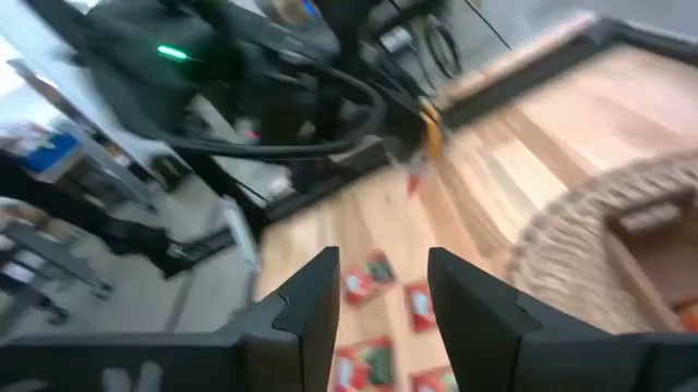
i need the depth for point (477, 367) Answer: Roughly 0.07 m.
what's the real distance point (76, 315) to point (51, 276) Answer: Roughly 0.42 m.
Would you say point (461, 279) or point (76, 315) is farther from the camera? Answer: Point (76, 315).
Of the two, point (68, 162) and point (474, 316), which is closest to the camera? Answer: Point (474, 316).
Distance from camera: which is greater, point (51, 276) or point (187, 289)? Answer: Point (51, 276).
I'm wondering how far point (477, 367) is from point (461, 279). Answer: Roughly 0.02 m.
